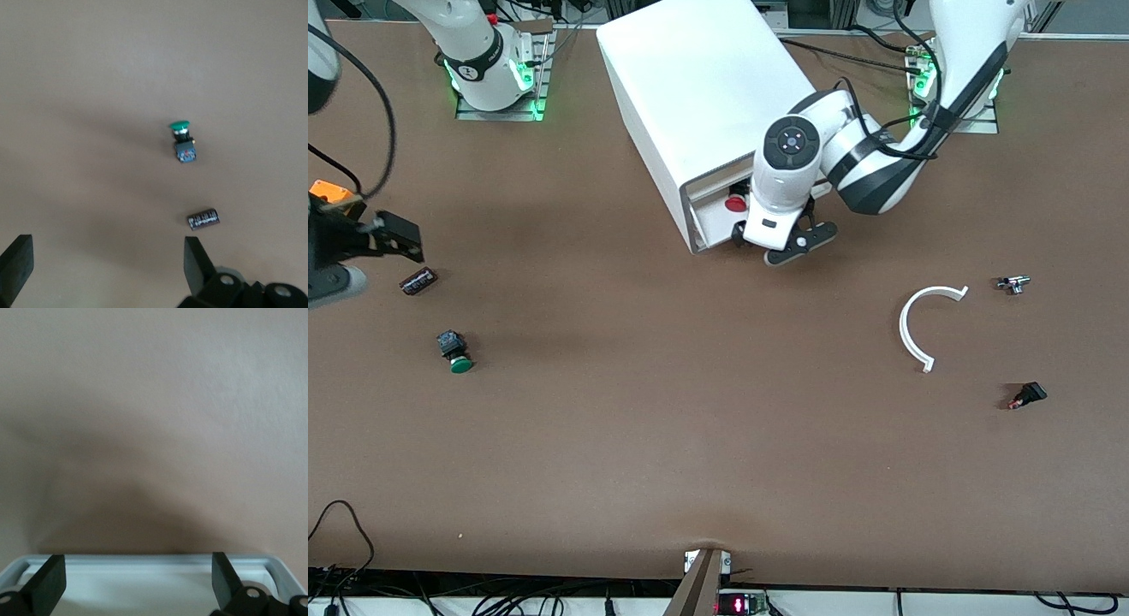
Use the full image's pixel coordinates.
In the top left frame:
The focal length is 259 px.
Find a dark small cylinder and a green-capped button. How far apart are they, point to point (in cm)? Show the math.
Dark small cylinder: at (204, 219), depth ~ 53.5 cm
Green-capped button: at (183, 143), depth ~ 50.1 cm
Gap in the image plane ~ 16.5 cm
Depth gap = 53.5 - 50.1 = 3.4 cm
Total distance = sqrt(gap in the image plane**2 + depth gap**2) = sqrt(16.5**2 + 3.4**2) = 16.8 cm
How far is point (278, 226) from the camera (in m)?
0.549
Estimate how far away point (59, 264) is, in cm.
61.3
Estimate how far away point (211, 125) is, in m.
0.515
